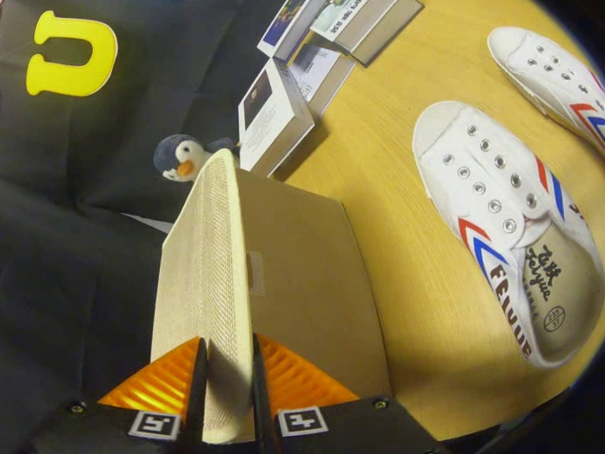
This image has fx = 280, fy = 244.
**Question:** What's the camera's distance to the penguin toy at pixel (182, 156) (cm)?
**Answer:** 48.9

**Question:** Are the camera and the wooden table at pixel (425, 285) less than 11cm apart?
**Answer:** no

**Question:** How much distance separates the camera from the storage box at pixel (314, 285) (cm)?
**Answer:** 22.0

